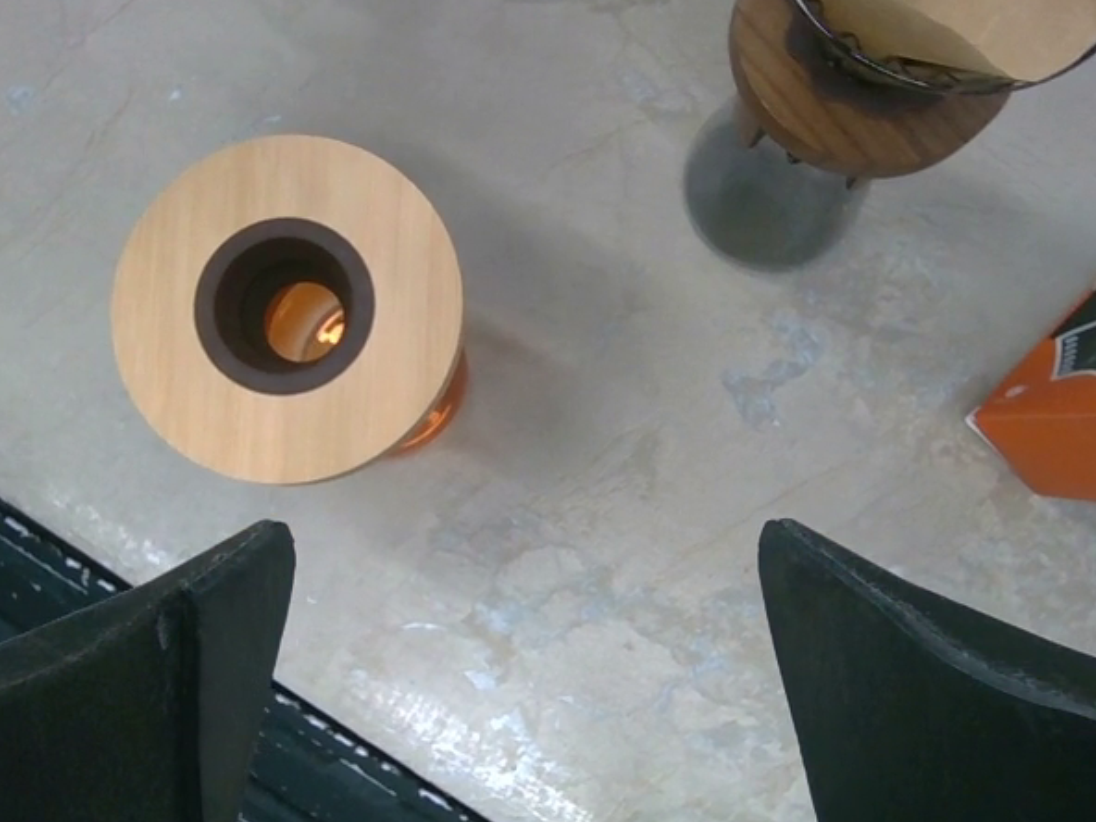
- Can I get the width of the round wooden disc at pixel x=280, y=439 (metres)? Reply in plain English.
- The width across the round wooden disc at pixel x=280, y=439 works out to 0.118 metres.
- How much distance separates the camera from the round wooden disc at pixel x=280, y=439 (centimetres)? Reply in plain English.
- Measured from the camera, the round wooden disc at pixel x=280, y=439 is 26.5 centimetres away.
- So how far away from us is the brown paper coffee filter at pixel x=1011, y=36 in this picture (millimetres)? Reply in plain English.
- The range from the camera to the brown paper coffee filter at pixel x=1011, y=36 is 199 millimetres.
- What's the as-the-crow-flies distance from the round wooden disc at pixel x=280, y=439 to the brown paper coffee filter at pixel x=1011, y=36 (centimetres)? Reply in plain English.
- The round wooden disc at pixel x=280, y=439 and the brown paper coffee filter at pixel x=1011, y=36 are 23.6 centimetres apart.
